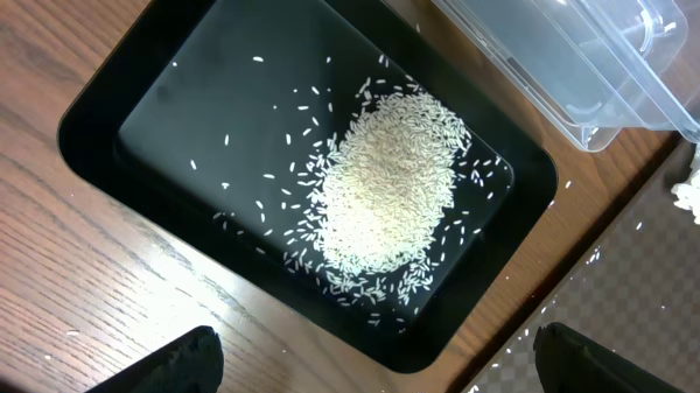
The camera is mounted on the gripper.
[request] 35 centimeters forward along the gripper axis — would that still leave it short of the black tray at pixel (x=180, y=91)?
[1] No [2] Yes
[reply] 1
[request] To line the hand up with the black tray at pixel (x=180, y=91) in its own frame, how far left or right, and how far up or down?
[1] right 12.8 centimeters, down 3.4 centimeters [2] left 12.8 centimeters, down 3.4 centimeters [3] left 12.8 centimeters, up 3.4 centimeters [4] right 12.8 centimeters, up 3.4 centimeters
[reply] 3
